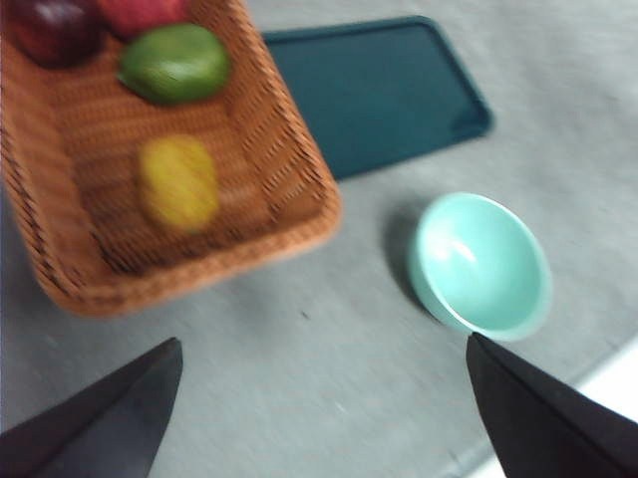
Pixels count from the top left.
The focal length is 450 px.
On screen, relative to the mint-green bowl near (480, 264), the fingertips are lower.
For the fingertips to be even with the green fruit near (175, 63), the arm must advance 249 mm.
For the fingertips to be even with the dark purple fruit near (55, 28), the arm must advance 234 mm.
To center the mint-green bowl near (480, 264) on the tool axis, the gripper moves 147 mm right and 104 mm down.
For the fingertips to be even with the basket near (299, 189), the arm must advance 233 mm.
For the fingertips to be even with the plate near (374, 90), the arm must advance 387 mm.
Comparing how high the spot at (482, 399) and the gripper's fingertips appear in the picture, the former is lower.
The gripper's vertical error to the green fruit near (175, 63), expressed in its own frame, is 76 mm up.
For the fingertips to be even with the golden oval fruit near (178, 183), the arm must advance 190 mm.
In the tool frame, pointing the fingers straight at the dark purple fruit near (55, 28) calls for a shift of 186 mm left and 98 mm up.
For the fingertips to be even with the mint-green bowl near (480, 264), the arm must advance 294 mm.
